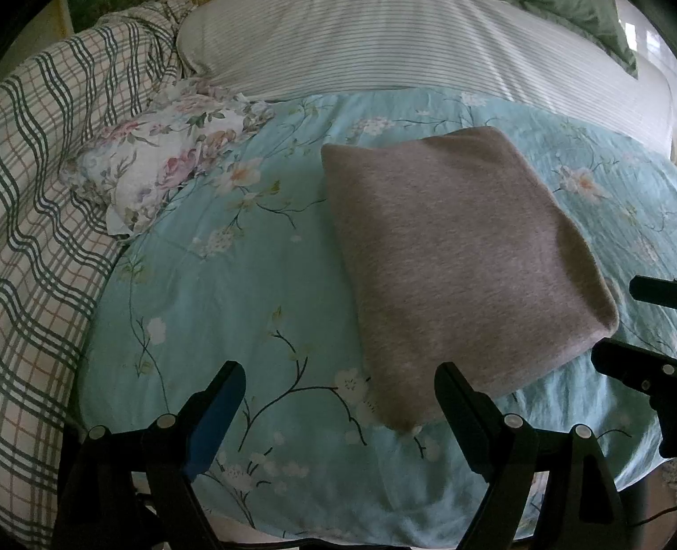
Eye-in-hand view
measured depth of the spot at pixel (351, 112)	0.467 m
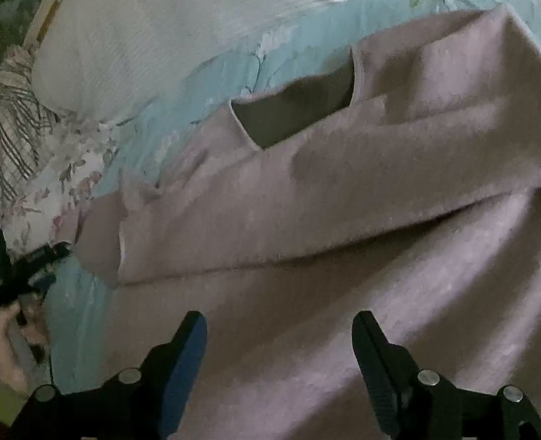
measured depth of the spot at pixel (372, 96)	0.248 m
